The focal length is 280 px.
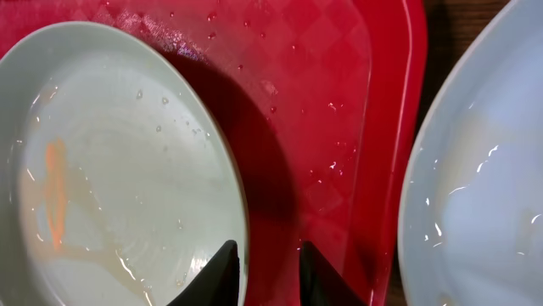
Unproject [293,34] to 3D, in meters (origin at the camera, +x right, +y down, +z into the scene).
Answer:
(0.010, -0.047, 0.110)

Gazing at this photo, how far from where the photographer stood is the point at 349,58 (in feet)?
0.34

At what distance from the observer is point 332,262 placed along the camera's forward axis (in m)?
0.11

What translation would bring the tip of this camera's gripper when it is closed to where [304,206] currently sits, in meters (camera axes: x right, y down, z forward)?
(0.015, -0.012, 0.020)

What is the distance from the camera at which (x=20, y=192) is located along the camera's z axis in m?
0.17

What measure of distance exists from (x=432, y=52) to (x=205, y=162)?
97 millimetres

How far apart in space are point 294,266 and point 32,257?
0.557 feet

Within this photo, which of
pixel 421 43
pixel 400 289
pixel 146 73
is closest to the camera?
pixel 421 43

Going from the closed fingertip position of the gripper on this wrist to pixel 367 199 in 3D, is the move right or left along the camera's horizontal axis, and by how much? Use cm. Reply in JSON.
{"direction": "right", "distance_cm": 3.6}

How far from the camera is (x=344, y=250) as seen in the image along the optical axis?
111 millimetres

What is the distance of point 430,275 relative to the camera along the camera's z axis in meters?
0.10

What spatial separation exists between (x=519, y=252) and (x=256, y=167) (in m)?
0.10

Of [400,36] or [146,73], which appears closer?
[400,36]

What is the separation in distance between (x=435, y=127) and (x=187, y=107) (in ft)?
0.31

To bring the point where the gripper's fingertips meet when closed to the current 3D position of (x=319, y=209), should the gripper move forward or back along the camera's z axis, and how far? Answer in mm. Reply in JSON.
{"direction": "forward", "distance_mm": 18}

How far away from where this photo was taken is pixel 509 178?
3.57 inches

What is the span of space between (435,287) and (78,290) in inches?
7.30

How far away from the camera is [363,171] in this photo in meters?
0.10

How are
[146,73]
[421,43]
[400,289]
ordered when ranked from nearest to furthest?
[421,43] → [400,289] → [146,73]

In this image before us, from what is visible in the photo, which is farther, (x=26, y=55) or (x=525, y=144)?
(x=26, y=55)

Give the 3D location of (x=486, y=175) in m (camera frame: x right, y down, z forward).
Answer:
(0.074, 0.008, 0.093)

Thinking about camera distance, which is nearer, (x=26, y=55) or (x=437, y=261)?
(x=437, y=261)

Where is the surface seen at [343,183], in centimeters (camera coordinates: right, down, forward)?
(2.9, 1.2, 10.9)

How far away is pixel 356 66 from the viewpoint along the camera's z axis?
103 mm

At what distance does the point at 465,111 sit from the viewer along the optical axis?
3.58 inches

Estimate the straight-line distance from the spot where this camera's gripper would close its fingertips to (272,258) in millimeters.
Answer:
30

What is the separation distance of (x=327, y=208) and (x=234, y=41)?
0.08 metres
